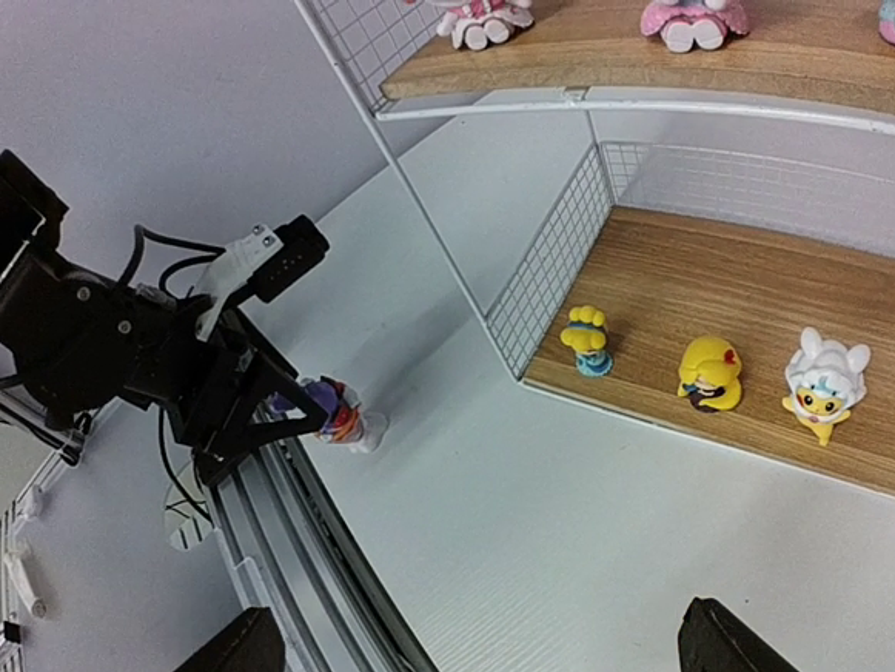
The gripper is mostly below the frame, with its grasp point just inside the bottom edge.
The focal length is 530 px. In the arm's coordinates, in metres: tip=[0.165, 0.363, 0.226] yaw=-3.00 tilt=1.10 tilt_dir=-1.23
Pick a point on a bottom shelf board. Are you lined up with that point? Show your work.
Bottom shelf board: at (672, 278)
Spot straight below the gripper: (622, 666)
Error right in the image ≈ 0.080 m
Error up in the image ≈ 0.268 m
Image right, in the arm's axes = (cos(yaw), sin(yaw)) = (cos(-3.00), sin(-3.00)) = (-0.990, -0.141)
Image up, in the arm's axes = (-sin(yaw), cos(yaw)) = (0.141, -0.990)
Move = error right × image right + error up × image up = 0.080 × (-0.990, -0.141) + 0.268 × (0.141, -0.990) = (-0.041, -0.277) m
Goal = tip + move = (0.165, 0.363) + (-0.041, -0.277) = (0.124, 0.086) m
Distance to move = √((-0.041)² + (-0.277)²) = 0.280 m
Lined up (within 0.02 m)? 0.280 ≥ 0.02, so no
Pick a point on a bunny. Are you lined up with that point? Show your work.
Bunny: at (689, 23)
Spot straight below the gripper: (622, 666)
Error right in the image ≈ 0.084 m
Error up in the image ≈ 0.152 m
Image right, in the arm's axes = (cos(yaw), sin(yaw)) = (cos(-3.00), sin(-3.00)) = (-0.990, -0.141)
Image up, in the arm's axes = (-sin(yaw), cos(yaw)) = (0.141, -0.990)
Move = error right × image right + error up × image up = 0.084 × (-0.990, -0.141) + 0.152 × (0.141, -0.990) = (-0.062, -0.162) m
Goal = tip + move = (0.165, 0.363) + (-0.062, -0.162) = (0.103, 0.201) m
Distance to move = √((-0.062)² + (-0.162)²) = 0.173 m
Lined up (within 0.02 m)? 0.173 ≥ 0.02, so no
